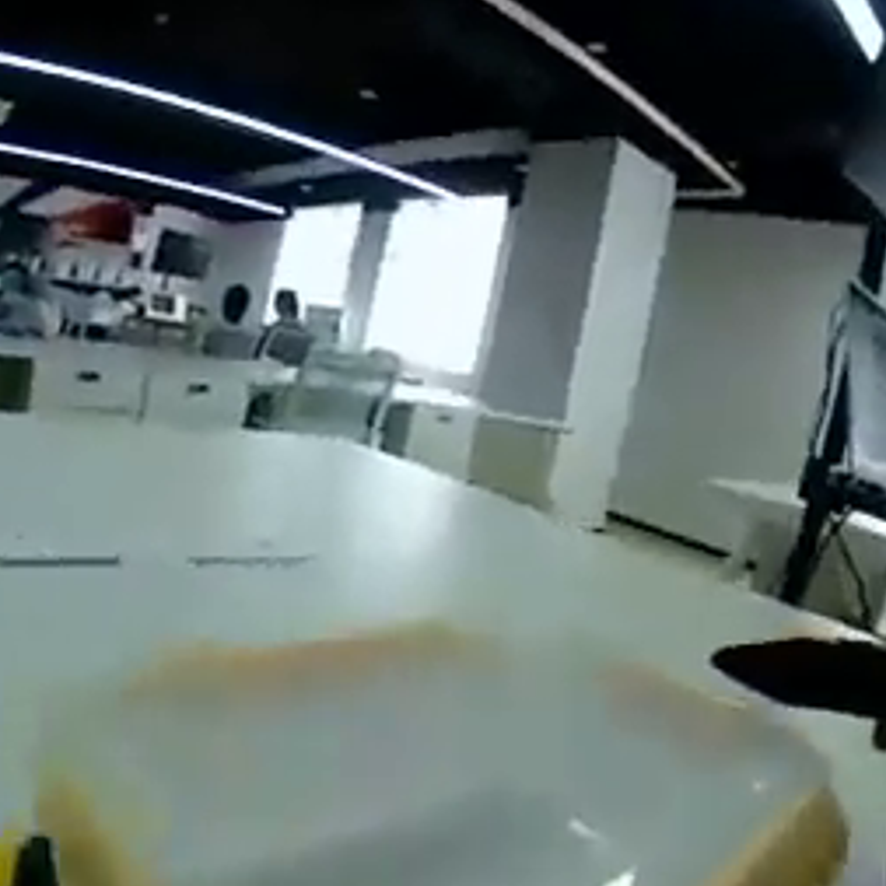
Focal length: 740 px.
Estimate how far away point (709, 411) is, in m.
5.060
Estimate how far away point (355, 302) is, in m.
5.901
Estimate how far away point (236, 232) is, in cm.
608.0
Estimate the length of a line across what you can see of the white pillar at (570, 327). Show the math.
True size ≈ 104.2 cm
Opposite edges: (496, 312), (644, 342)
Apparent size = √((644 - 496)² + (342 - 312)²) = 151 px
